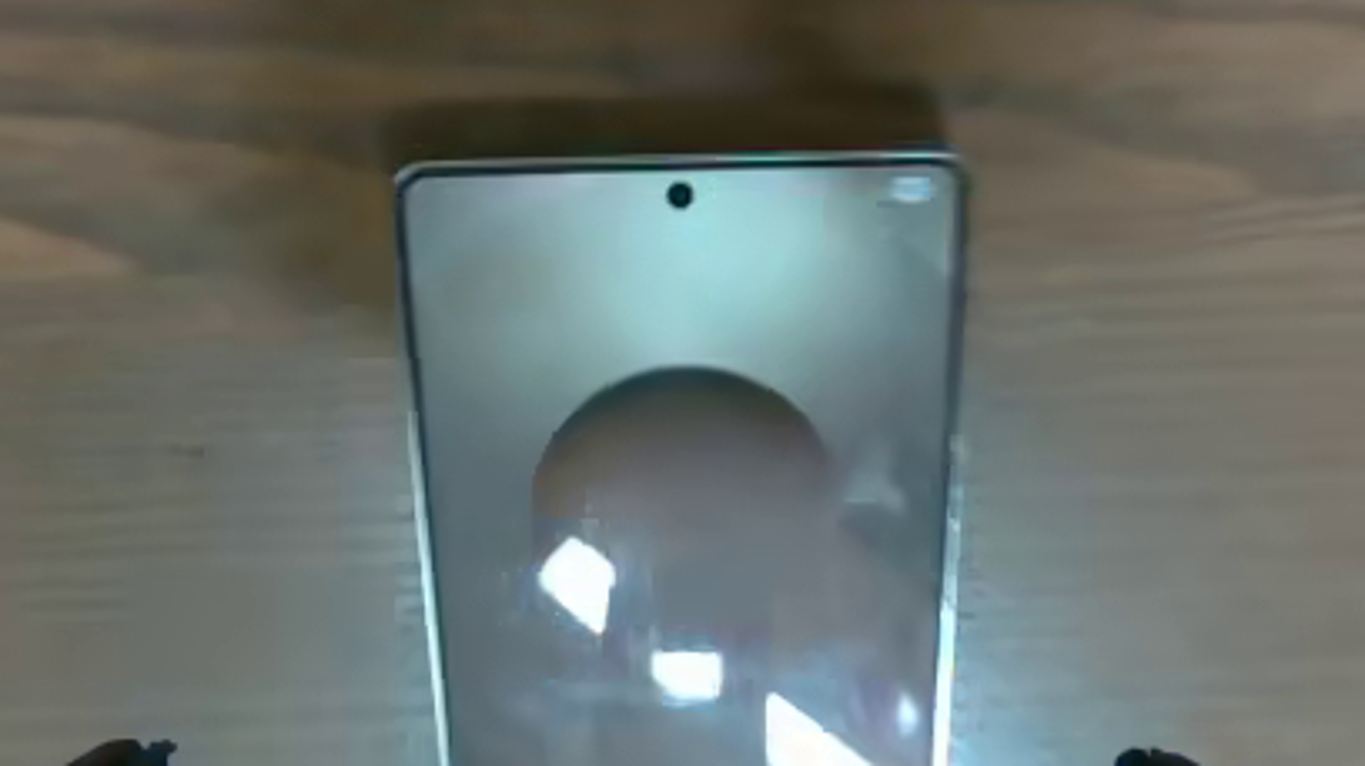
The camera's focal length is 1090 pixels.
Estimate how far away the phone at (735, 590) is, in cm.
16.1
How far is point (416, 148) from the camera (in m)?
0.151
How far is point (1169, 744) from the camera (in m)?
0.180
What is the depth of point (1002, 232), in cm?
15.6
